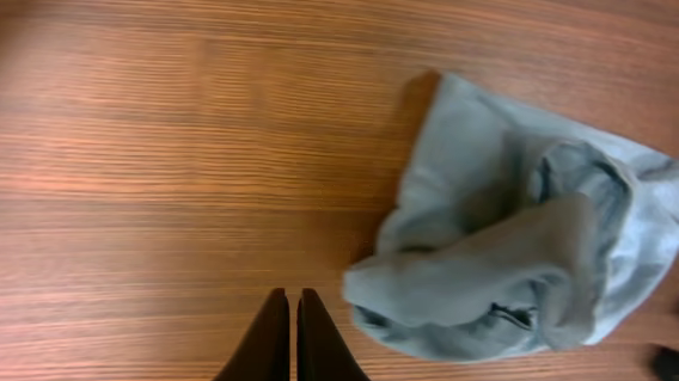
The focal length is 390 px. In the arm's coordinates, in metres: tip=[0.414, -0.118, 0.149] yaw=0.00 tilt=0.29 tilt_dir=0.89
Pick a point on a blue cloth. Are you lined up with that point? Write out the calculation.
Blue cloth: at (528, 241)
Going straight down, the gripper lands at: (250, 165)
Error right in the image ≈ 0.168 m
Error up in the image ≈ -0.041 m
Image right, in the arm's axes = (cos(yaw), sin(yaw)) = (cos(0.00), sin(0.00)) = (1.000, 0.000)
Image up, in the arm's axes = (-sin(yaw), cos(yaw)) = (0.000, 1.000)
Move = error right × image right + error up × image up = 0.168 × (1.000, 0.000) + (-0.041) × (0.000, 1.000) = (0.168, -0.041) m
New position = tip + move = (0.414, -0.118) + (0.168, -0.041) = (0.582, -0.159) m
Distance to move = √(0.168² + (-0.041)²) = 0.173 m
Lined up (within 0.02 m)? 0.173 ≥ 0.02, so no
